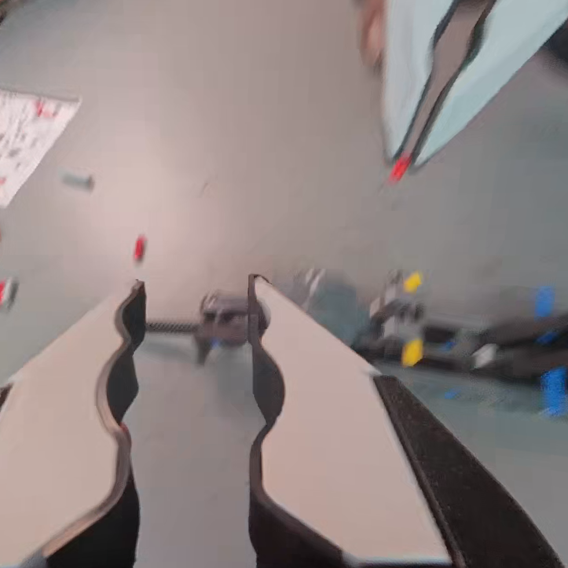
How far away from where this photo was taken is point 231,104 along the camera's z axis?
0.345m

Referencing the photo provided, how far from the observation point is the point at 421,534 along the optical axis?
67 millimetres

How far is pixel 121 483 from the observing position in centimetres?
6.6

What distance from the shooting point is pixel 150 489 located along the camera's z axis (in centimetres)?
19.7

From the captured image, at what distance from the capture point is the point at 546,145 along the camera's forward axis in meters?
0.312

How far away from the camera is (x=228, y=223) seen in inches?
11.25

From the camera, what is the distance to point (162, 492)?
197mm

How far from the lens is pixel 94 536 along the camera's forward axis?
0.059 m
